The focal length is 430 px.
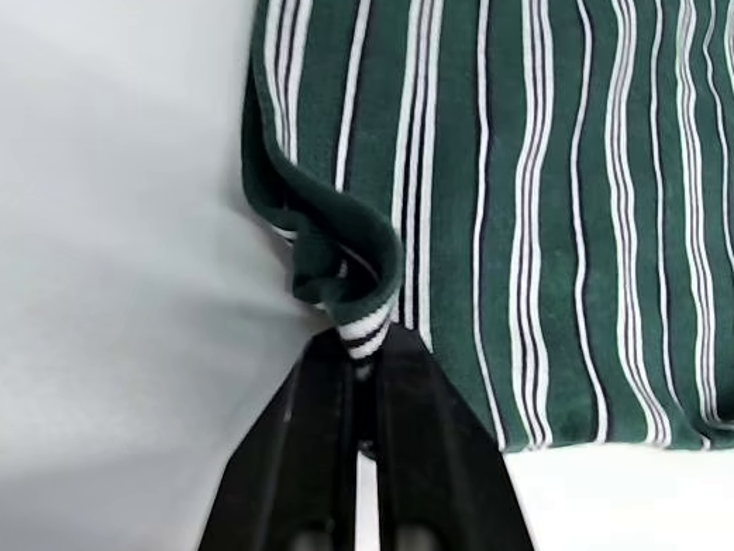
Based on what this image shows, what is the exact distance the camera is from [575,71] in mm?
148

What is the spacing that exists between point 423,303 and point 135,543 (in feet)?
0.28

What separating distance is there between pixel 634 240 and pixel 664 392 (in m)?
0.06

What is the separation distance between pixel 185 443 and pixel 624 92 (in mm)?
183

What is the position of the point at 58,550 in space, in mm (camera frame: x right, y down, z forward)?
(-63, 57, 89)

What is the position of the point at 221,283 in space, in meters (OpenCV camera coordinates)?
(-0.033, 0.002, 0.099)

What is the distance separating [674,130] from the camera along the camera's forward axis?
0.547ft

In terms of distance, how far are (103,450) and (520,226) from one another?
12.2 cm

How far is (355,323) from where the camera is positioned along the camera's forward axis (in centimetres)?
7.6

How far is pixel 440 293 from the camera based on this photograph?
119 mm

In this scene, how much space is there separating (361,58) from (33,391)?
0.11m

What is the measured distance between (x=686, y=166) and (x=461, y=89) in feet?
0.35

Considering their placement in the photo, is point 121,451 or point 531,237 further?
point 531,237

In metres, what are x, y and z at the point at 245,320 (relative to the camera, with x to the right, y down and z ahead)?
(-0.028, 0.010, 0.100)

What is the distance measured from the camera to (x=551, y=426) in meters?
0.13

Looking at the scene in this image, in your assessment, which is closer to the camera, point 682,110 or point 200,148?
point 200,148

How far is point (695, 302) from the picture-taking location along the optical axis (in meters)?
0.16

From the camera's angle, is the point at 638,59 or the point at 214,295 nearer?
the point at 214,295

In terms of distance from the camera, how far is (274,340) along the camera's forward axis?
0.333 ft

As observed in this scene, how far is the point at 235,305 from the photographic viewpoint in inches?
3.90

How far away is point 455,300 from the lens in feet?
0.40
